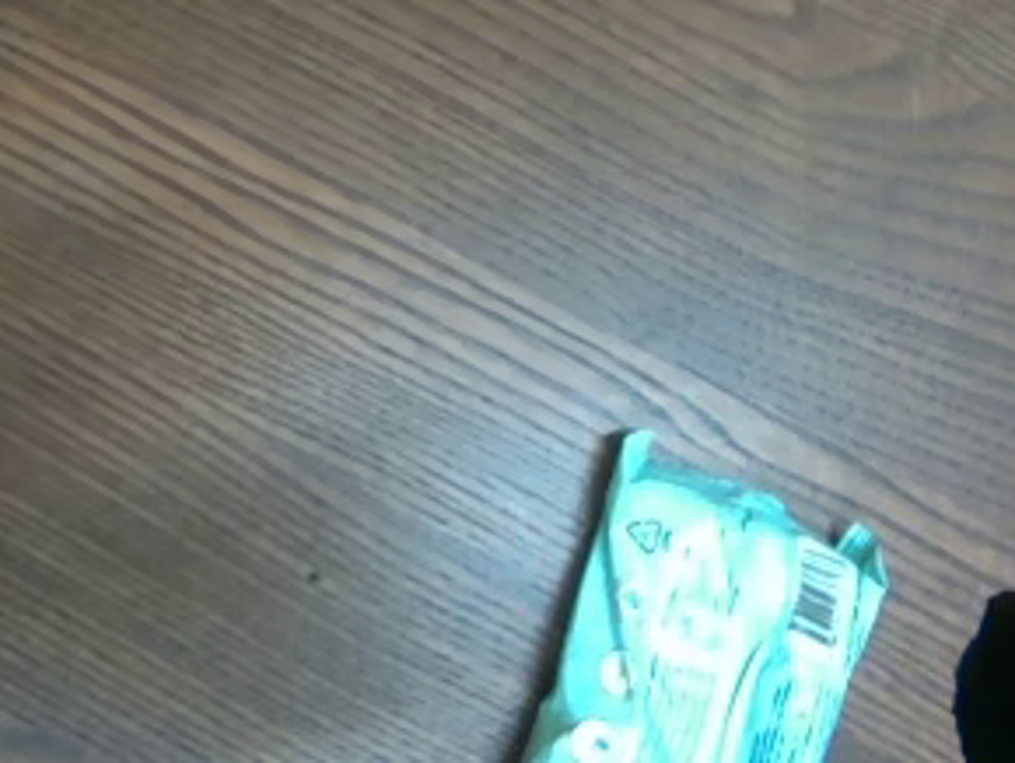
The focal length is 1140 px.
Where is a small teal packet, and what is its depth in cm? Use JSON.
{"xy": [722, 624], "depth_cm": 29.1}
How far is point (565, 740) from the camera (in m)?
0.283
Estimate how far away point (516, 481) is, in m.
0.317
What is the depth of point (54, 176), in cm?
31.8
